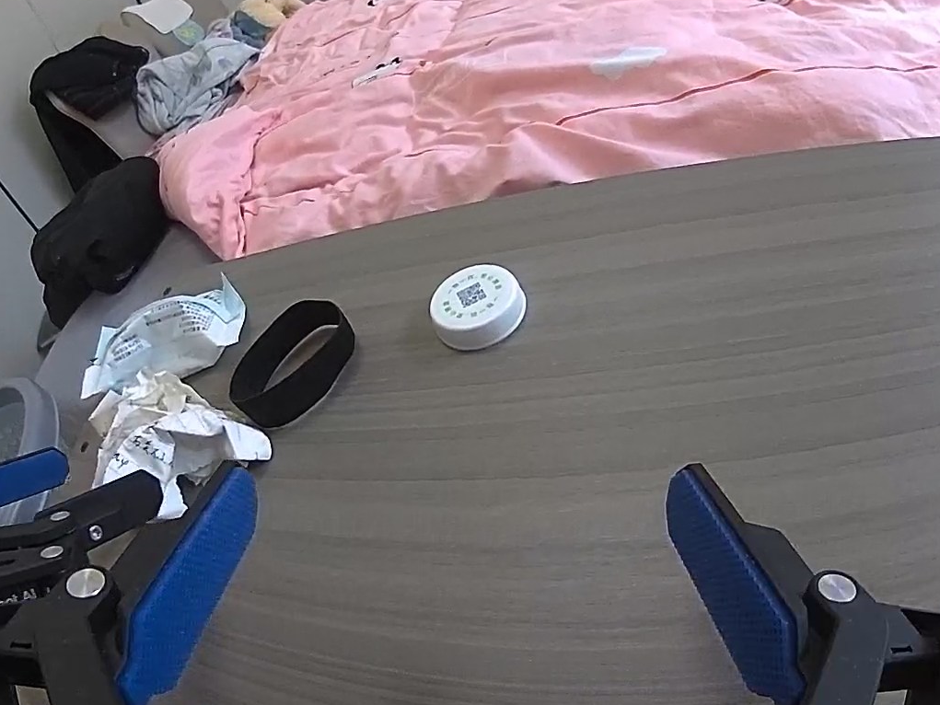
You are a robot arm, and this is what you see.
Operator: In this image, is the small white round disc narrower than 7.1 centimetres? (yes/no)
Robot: Yes.
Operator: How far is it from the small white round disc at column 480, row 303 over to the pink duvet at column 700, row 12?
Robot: 57.1 centimetres.
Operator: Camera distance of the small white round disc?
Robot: 23.0 centimetres.
